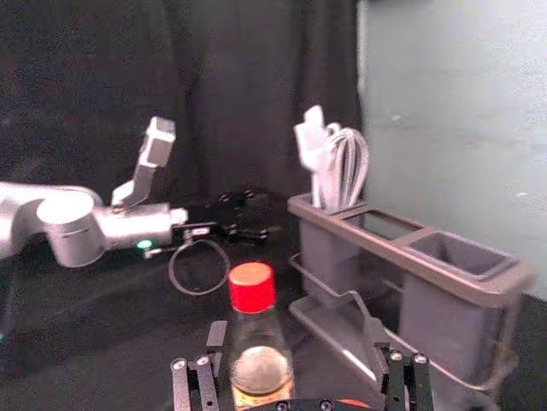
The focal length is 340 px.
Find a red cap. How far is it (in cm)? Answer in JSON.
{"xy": [251, 286], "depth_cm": 21.4}
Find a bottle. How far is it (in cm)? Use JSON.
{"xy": [261, 360], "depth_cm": 21.8}
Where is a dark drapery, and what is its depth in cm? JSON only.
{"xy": [236, 68], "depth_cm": 86.9}
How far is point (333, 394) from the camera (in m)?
0.329
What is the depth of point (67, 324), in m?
0.447
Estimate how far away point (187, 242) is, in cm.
45.2
